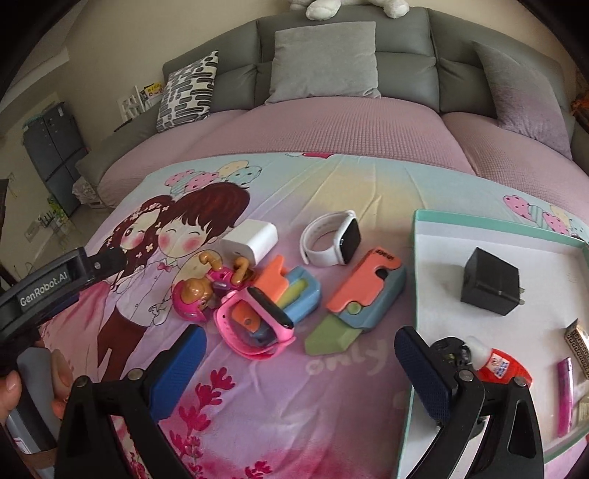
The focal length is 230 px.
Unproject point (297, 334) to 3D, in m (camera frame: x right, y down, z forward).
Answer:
(-0.001, 0.058, 0.174)

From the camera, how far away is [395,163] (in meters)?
0.30

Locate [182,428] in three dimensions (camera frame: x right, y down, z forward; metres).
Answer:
(-0.095, 0.138, 0.130)

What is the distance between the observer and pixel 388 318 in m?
0.17

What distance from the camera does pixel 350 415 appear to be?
127 millimetres

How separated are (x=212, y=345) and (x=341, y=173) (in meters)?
0.26

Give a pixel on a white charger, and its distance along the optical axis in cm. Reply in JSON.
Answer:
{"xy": [254, 240], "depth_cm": 20.3}

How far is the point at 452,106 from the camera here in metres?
0.56

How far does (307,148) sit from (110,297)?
1.360ft

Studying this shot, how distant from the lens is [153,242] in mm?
279

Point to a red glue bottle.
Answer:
(504,369)

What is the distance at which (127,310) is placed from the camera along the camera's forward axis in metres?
0.21

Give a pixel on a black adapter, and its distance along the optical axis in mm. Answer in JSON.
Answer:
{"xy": [491, 282], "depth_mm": 127}

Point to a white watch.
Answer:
[331,240]

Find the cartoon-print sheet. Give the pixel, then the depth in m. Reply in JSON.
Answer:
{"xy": [331, 192], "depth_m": 0.270}

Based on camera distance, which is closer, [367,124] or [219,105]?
[367,124]

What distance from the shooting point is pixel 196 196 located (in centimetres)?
32.3

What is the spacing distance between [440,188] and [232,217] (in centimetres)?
27.4

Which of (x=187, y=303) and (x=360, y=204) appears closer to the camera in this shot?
(x=187, y=303)

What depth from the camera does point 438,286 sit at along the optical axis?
0.17 m

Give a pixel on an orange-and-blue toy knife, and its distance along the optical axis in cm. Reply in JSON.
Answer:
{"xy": [364, 295], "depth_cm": 16.5}

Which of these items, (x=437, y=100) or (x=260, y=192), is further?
(x=437, y=100)

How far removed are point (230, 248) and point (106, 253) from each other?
0.12 m
